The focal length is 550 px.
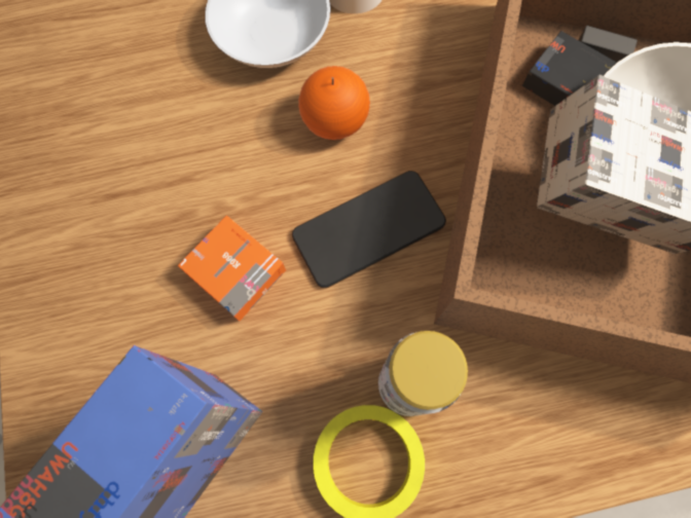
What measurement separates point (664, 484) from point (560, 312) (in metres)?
0.22

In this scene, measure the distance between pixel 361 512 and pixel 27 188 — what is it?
492mm

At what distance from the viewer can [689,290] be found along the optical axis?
22.28 inches

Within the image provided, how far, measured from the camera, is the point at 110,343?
563 millimetres

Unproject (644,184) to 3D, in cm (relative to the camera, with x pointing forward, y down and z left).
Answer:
(45.6, -6.1, -24.5)

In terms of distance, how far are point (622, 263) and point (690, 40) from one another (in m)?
0.29

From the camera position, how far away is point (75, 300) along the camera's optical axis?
0.58 meters

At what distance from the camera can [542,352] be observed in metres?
0.55

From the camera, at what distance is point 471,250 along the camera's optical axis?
46.0 cm

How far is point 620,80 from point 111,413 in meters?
0.57

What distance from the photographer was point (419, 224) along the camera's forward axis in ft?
1.92

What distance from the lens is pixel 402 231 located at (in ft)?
1.92

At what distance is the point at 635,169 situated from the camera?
45.7 centimetres

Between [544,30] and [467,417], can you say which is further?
[544,30]

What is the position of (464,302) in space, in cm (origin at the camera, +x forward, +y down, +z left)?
(45.4, 3.6, -9.7)
